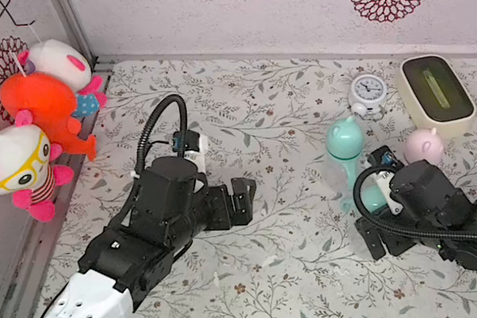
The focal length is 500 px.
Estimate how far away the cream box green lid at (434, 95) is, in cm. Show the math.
Edges: (398, 95), (471, 95)
Physical size ≈ 15.4 cm
Size in the image = 471 - 398 = 73 px
Depth = focal length * physical size / size in the image = 500 * 15.4 / 73 = 105.5 cm
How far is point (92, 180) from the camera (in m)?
1.019
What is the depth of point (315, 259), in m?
0.915
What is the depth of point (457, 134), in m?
1.070
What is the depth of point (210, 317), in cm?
84.8
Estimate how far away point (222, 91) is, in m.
1.180
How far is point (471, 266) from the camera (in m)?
0.565
